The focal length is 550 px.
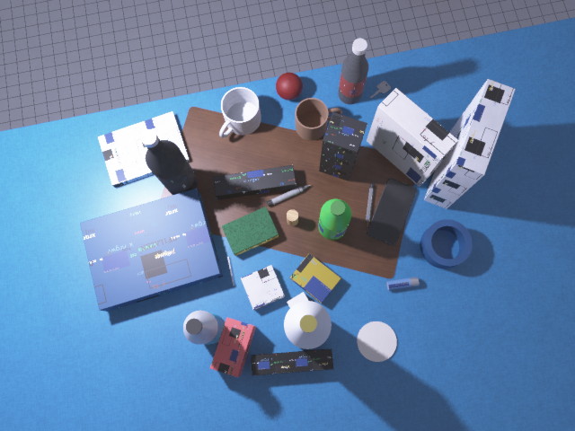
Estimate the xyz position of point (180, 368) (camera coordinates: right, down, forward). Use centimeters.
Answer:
(-24.1, 34.4, 122.7)

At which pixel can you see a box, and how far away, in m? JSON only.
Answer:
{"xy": [314, 278], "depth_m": 1.235}

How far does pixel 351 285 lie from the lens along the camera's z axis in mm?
1260

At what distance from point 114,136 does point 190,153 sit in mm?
189

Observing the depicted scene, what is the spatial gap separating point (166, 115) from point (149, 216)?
267mm

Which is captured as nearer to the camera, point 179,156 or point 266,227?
point 179,156

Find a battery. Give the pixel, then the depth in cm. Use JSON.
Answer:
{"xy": [402, 283], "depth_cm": 123.8}

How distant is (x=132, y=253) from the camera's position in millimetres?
1229

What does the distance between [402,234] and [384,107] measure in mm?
314

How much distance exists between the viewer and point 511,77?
1.368 meters

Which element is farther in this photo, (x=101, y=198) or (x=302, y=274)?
(x=101, y=198)

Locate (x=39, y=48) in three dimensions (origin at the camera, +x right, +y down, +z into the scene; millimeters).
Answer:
(-1057, -709, 2327)

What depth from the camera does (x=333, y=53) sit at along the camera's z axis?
7.525ft

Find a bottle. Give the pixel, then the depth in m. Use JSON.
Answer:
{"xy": [334, 219], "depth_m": 1.135}

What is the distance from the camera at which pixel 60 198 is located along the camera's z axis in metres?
1.322

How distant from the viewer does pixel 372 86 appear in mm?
1370

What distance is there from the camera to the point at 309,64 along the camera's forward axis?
2285mm

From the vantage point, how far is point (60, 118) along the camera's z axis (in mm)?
2254

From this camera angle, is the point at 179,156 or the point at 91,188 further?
the point at 91,188

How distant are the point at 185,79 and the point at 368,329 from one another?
1.465 m
